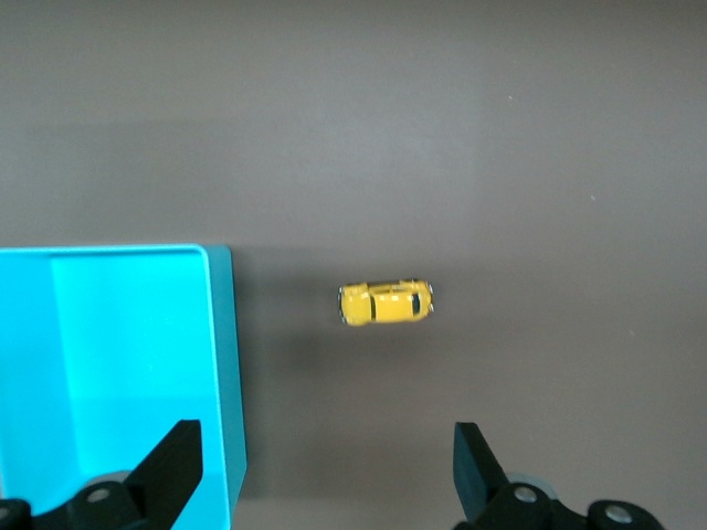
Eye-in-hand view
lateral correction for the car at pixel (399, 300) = Right.
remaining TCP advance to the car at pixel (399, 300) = 326 millimeters.
